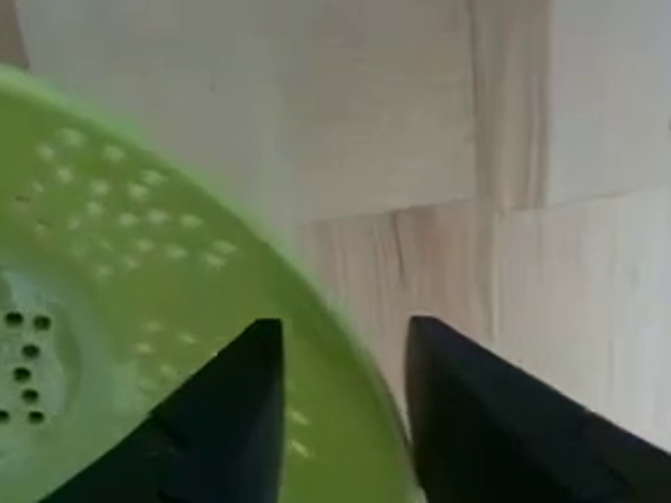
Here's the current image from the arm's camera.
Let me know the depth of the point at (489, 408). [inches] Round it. Maybe 3 in.
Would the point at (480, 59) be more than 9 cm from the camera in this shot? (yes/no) Yes.
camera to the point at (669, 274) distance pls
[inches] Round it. About 7 in.
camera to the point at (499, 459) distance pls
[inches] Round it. Depth: 3 in.
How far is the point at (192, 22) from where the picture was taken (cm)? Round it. That's 14 cm.
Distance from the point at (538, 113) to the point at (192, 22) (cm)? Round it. Looks like 7 cm.
